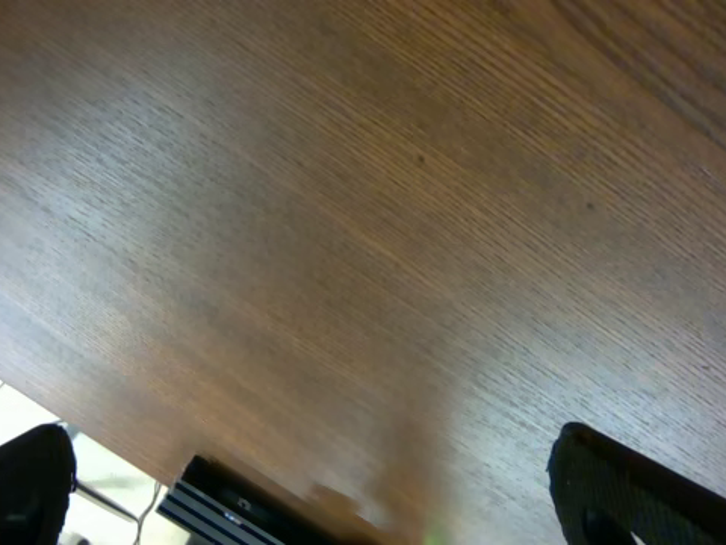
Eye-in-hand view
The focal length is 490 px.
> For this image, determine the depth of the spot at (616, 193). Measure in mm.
About 191 millimetres.
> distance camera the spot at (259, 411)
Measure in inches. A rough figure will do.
12 inches or so.
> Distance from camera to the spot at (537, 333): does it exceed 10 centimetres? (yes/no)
Yes
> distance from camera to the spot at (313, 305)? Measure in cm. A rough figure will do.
It's roughly 25 centimetres from the lens.
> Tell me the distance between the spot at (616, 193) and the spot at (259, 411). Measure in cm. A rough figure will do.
Somewhere around 22 centimetres.
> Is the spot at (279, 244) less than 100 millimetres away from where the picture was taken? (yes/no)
No
